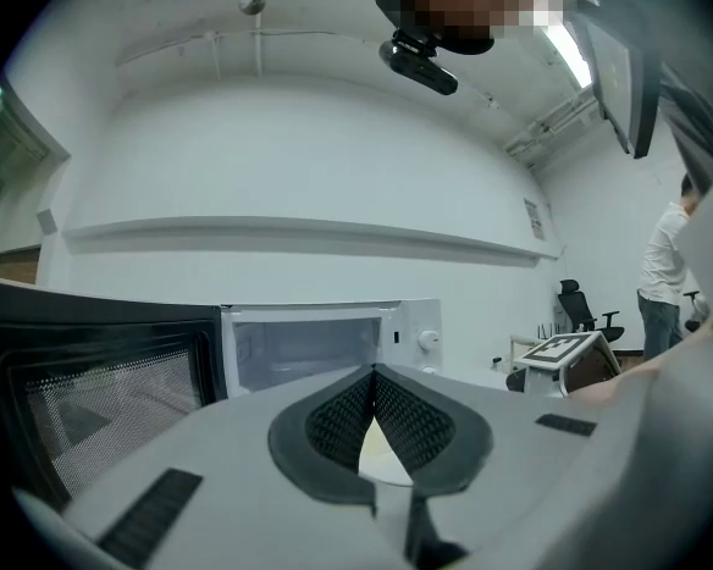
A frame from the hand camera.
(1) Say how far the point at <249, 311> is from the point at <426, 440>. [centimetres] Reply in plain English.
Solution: Just about 31.9 cm.
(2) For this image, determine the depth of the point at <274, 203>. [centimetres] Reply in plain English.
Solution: About 92.7 cm.
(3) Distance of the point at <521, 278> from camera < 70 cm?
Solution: Nope.
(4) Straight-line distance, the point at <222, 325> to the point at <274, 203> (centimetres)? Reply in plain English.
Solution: Around 85.7 cm.
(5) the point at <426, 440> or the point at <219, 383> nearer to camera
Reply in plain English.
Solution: The point at <426, 440> is closest.
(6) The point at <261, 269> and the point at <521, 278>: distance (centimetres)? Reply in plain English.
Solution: Somewhere around 240.7 cm.
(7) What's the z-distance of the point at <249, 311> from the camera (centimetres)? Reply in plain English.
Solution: About 29.8 cm.
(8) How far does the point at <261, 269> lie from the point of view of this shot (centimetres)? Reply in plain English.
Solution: The point at <261, 269> sits about 100.6 cm away.
